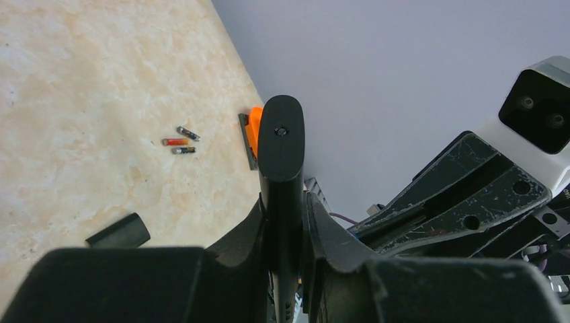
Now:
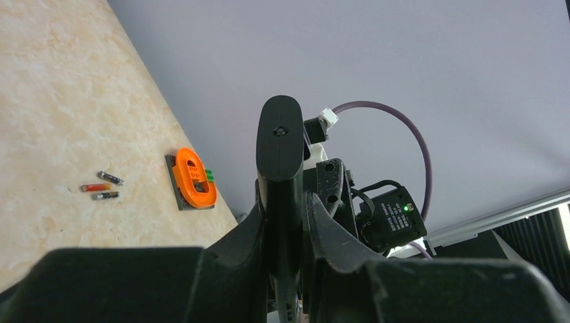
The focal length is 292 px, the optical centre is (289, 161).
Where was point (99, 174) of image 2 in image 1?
[178, 129]
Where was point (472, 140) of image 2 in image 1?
out of view
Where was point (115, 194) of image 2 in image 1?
[193, 149]
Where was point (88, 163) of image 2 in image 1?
[168, 117]
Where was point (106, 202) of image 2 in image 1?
[184, 157]
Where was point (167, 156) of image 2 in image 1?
[240, 115]
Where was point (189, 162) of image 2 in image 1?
hidden
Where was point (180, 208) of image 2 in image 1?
[251, 168]
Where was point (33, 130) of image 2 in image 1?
[121, 83]
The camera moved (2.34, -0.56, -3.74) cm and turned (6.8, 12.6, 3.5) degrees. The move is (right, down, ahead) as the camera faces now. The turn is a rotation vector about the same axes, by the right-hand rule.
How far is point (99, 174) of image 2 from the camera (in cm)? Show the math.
Same point in image 1: (178, 129)
Lens distortion: small
With the camera's turn undone = (178, 129) rotated by (-6.8, -12.6, -3.5) degrees = (96, 172)
Shift in x = 96 - 99 = -3 px, too small to triangulate
Depth by eye ≈ 46.0 cm
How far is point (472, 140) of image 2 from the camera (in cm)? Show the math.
Same point in image 1: out of view, so can't triangulate
Depth by eye ≈ 76.7 cm
